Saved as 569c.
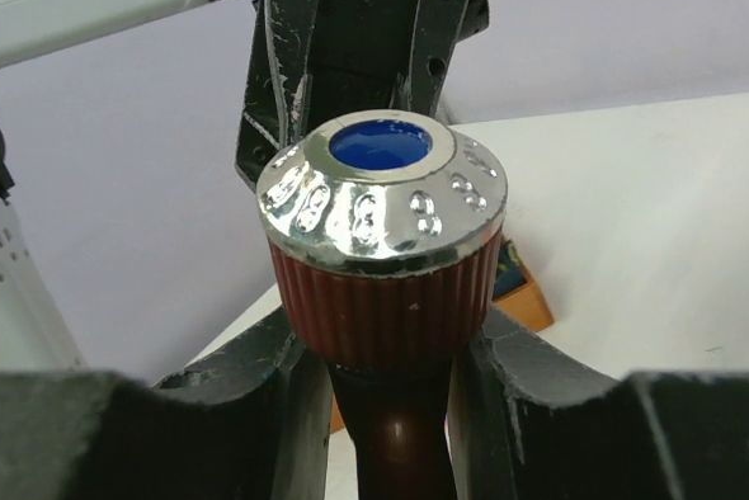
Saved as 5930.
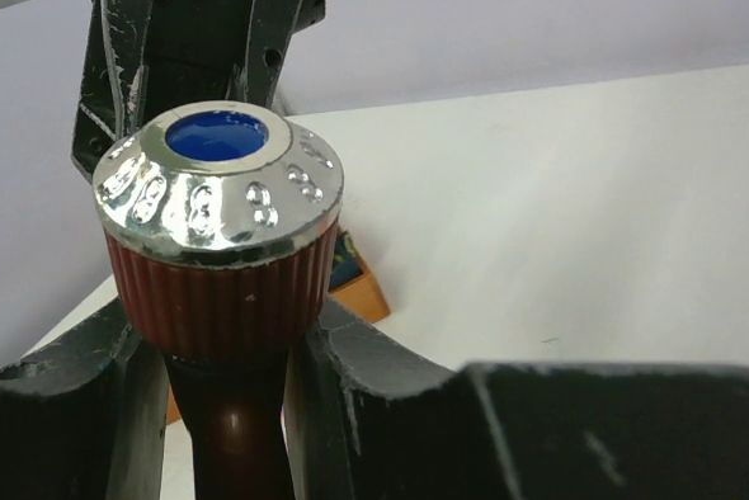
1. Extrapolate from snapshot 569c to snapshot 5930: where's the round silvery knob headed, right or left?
left
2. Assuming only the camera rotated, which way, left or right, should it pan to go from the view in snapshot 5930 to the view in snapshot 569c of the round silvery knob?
left
